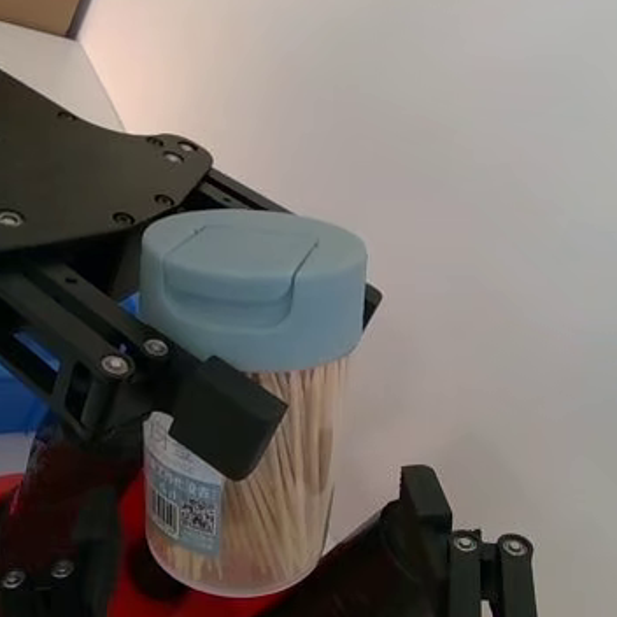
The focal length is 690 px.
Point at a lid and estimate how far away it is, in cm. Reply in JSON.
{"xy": [256, 290], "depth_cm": 12.6}
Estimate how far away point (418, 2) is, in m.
0.431
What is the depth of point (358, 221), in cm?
47.0
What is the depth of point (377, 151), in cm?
45.6
